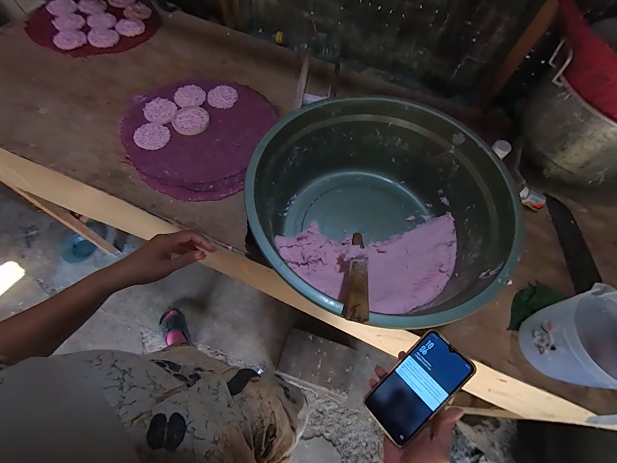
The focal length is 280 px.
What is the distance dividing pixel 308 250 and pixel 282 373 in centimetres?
91.5

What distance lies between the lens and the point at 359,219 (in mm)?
614

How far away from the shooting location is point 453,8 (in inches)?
30.40

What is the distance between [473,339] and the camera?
0.513m

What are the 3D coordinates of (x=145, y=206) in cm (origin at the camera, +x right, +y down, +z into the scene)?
(-33.9, -5.3, 58.5)

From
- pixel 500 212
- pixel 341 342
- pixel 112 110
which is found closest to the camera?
pixel 500 212

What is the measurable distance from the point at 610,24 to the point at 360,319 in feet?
2.519

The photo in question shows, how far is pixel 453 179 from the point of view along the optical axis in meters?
0.552

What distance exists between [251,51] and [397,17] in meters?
0.454

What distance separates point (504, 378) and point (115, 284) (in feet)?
2.159

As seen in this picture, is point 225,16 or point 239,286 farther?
point 239,286

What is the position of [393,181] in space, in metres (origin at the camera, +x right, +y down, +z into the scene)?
(0.198, -0.117, 0.658)

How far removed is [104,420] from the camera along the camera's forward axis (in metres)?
0.240

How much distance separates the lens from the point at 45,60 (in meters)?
0.735

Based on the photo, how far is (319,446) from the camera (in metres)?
1.186

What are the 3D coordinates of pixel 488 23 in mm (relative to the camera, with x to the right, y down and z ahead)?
(488, -564, 765)

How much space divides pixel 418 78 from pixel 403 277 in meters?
0.781

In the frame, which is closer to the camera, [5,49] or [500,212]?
[500,212]

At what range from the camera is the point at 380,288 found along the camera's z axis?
48.9cm

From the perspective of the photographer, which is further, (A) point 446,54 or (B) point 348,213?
(A) point 446,54

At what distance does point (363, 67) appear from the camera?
1007 mm

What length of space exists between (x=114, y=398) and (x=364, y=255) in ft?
1.136

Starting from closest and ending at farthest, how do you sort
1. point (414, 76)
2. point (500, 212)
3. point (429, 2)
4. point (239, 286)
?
1. point (500, 212)
2. point (429, 2)
3. point (414, 76)
4. point (239, 286)
